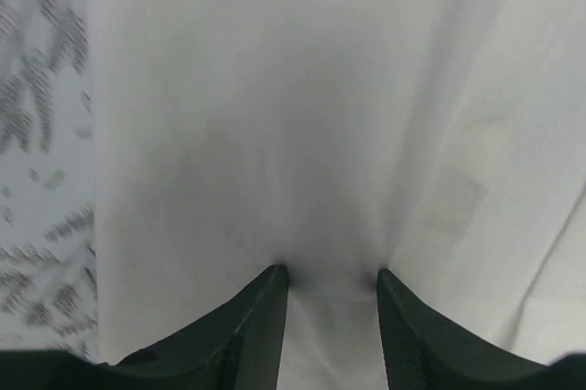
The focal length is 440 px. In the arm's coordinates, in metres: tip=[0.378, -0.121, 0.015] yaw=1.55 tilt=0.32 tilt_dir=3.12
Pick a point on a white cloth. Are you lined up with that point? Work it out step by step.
White cloth: at (471, 122)
Going straight down, the gripper lands at: (329, 270)
Offset right in the image ≈ 0.040 m
Offset up in the image ≈ 0.054 m
Image right, in the arm's axes = (cos(yaw), sin(yaw)) = (cos(1.55), sin(1.55)) = (0.021, 1.000)
Image up, in the arm's axes = (-sin(yaw), cos(yaw)) = (-1.000, 0.021)
Move = offset right × image right + offset up × image up = 0.040 × (0.021, 1.000) + 0.054 × (-1.000, 0.021) = (-0.053, 0.041) m
Target = tip + move = (0.378, -0.121) + (-0.053, 0.041) = (0.325, -0.080) m
Length of the move = √((-0.053)² + 0.041²) = 0.067 m
Lined up (within 0.02 m)? 0.067 ≥ 0.02, so no
